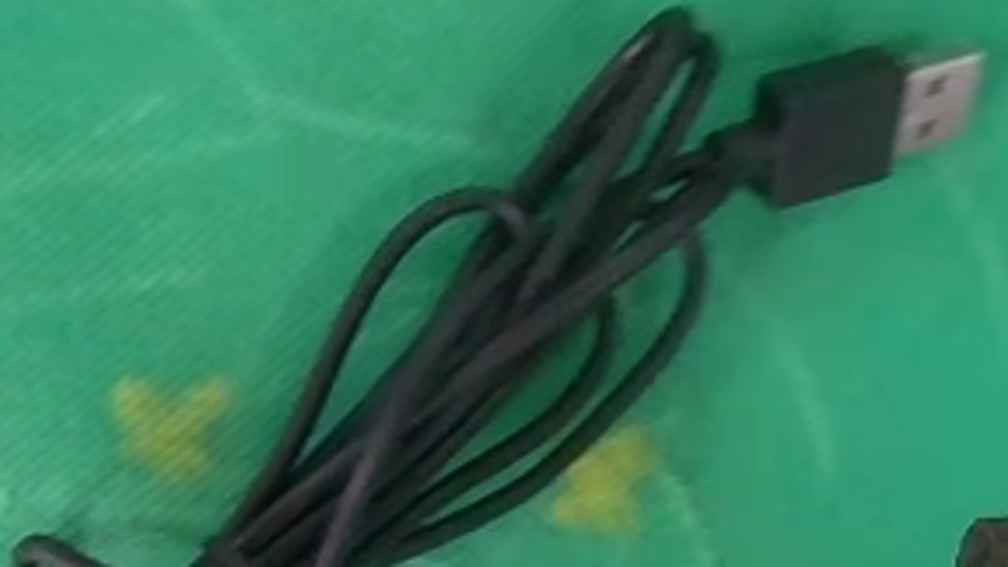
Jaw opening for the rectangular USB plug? 16 mm
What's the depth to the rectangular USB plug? 183 mm
